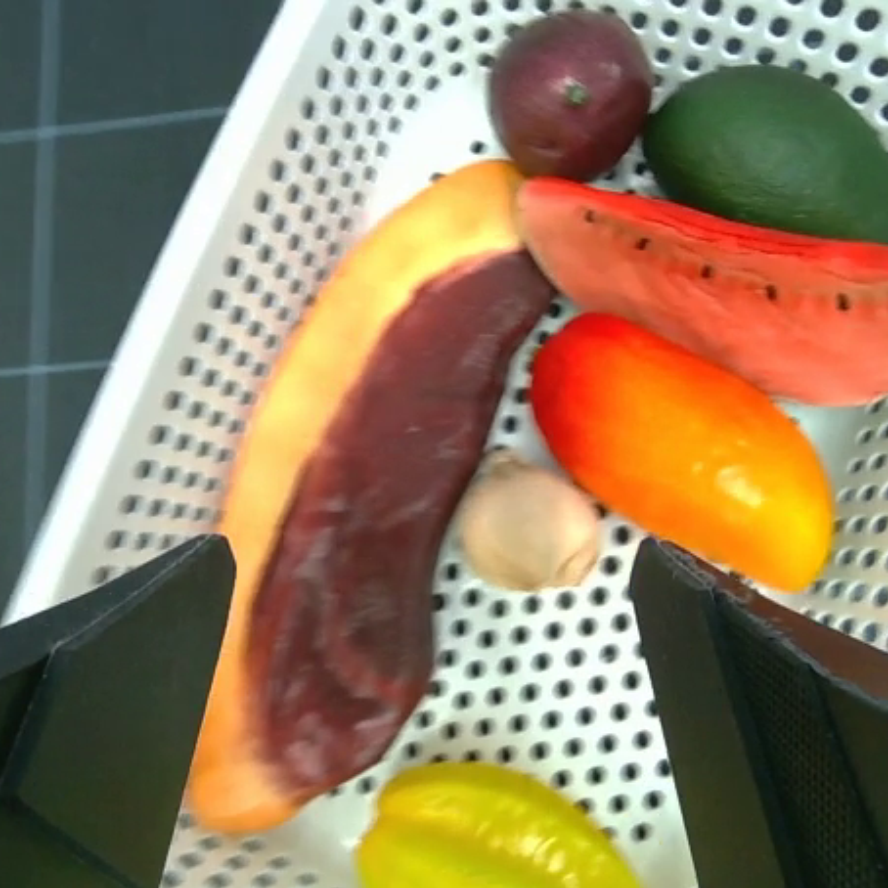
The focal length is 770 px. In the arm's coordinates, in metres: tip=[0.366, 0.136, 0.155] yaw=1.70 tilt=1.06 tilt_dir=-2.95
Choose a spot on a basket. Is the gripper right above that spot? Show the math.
Basket: pixel (358, 102)
Going straight down, the gripper lands at: (473, 581)
Gap right in the picture ≈ -0.039 m
Gap up in the picture ≈ 0.168 m
Picture right, in the arm's axes = (cos(yaw), sin(yaw)) = (cos(1.70), sin(1.70)) = (-0.129, 0.992)
Picture up, in the arm's axes = (-sin(yaw), cos(yaw)) = (-0.992, -0.129)
Move = gap right × picture right + gap up × picture up = -0.039 × (-0.129, 0.992) + 0.168 × (-0.992, -0.129) = (-0.162, -0.060) m
New position = tip + move = (0.366, 0.136) + (-0.162, -0.060) = (0.204, 0.076) m
Distance to move = √((-0.162)² + (-0.060)²) = 0.173 m
Lined up (within 0.02 m)? 0.173 ≥ 0.02, so no
